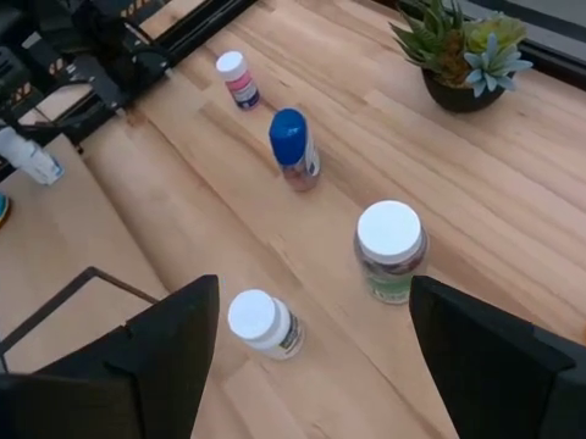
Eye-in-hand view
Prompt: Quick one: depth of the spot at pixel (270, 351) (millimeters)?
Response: 371 mm from the camera.

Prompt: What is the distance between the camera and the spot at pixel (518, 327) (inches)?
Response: I'd say 3.0 in.

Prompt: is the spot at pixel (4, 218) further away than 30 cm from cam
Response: yes

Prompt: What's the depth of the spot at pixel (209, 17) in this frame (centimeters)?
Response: 72.4 cm, roughly.

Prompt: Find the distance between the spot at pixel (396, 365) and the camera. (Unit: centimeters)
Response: Somewhere near 37.9 cm.

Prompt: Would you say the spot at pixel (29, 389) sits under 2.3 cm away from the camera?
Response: no

